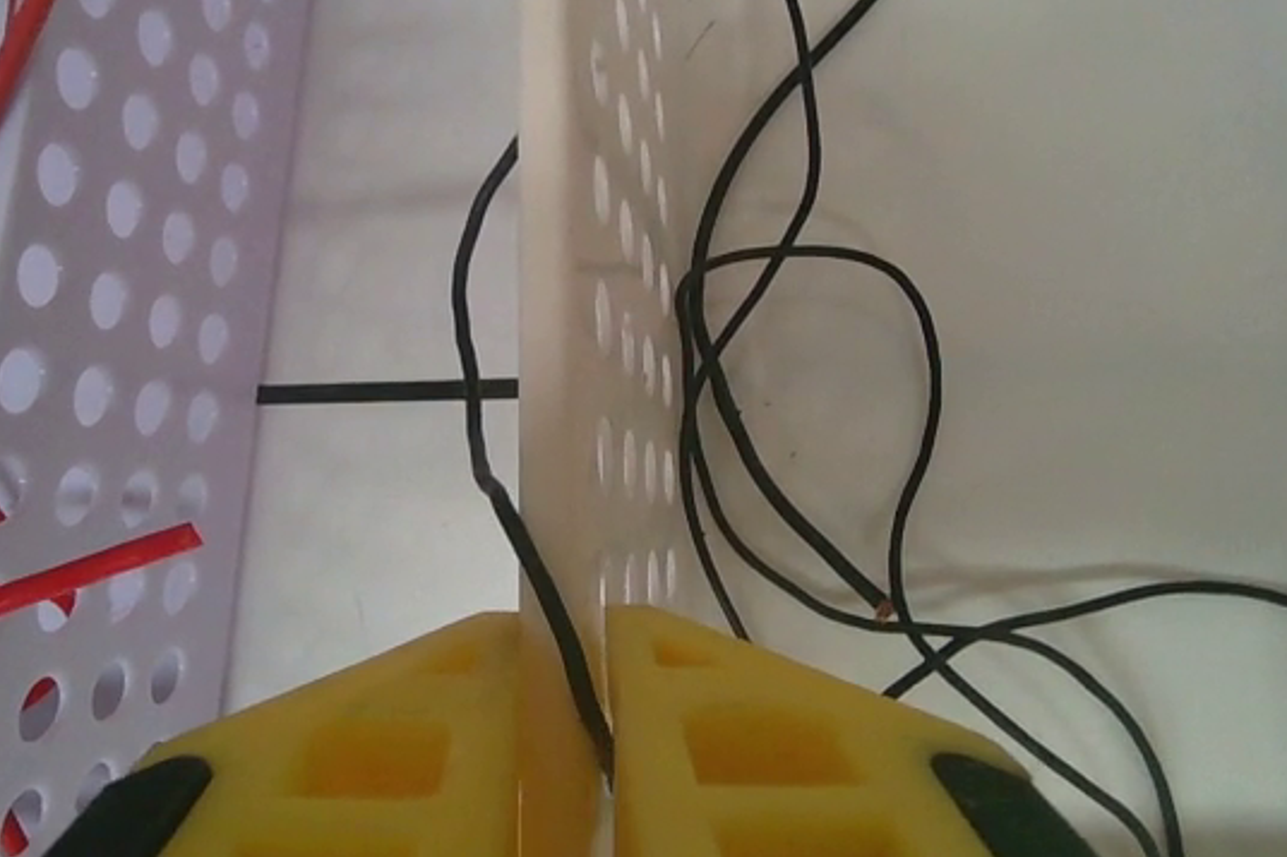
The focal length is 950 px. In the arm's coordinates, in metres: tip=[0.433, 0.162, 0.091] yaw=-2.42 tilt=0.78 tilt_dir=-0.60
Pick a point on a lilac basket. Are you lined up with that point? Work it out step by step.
Lilac basket: at (166, 205)
Spot straight below the gripper: (567, 660)
Offset right in the picture ≈ -0.073 m
Offset up in the picture ≈ 0.068 m
Picture right, in the arm's axes = (cos(yaw), sin(yaw)) = (cos(-2.42), sin(-2.42)) = (-0.751, -0.661)
Picture up, in the arm's axes = (-sin(yaw), cos(yaw)) = (0.661, -0.751)
Move = offset right × picture right + offset up × picture up = -0.073 × (-0.751, -0.661) + 0.068 × (0.661, -0.751) = (0.100, -0.003) m
Target = tip + move = (0.433, 0.162) + (0.100, -0.003) = (0.533, 0.159) m
Length of the move = √(0.100² + (-0.003)²) = 0.100 m
Lined up (within 0.02 m)? 0.100 ≥ 0.02, so no
